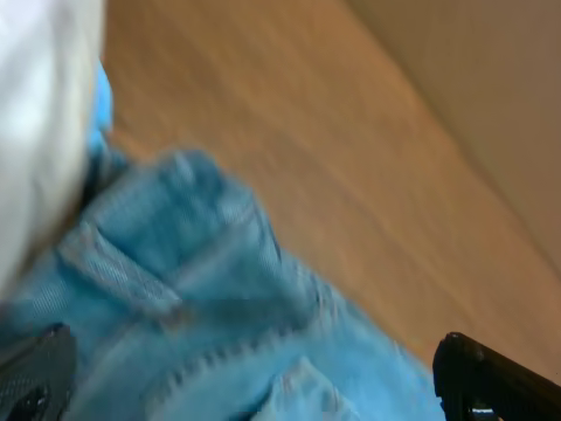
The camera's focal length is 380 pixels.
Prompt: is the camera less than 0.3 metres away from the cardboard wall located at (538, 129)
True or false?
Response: false

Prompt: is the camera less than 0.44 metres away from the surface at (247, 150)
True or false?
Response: true

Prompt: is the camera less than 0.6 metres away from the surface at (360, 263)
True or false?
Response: true

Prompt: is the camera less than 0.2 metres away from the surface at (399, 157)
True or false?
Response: false

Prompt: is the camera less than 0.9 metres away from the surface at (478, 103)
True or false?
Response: true

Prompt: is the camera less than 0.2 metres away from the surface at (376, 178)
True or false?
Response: false

